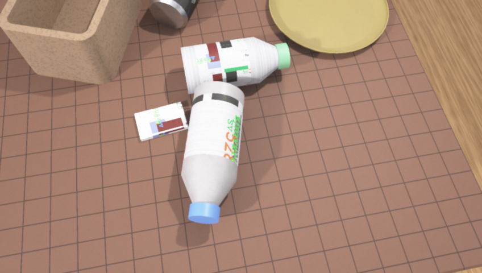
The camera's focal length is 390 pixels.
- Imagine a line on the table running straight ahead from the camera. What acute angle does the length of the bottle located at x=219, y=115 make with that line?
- 2°.
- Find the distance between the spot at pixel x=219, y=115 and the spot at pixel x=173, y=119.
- 7.7 cm.
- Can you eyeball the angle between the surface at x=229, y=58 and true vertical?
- 68°.
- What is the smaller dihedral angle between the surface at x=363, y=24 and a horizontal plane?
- 0°.
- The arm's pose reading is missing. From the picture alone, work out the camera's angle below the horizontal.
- 64°.
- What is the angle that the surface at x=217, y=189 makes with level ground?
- 45°.
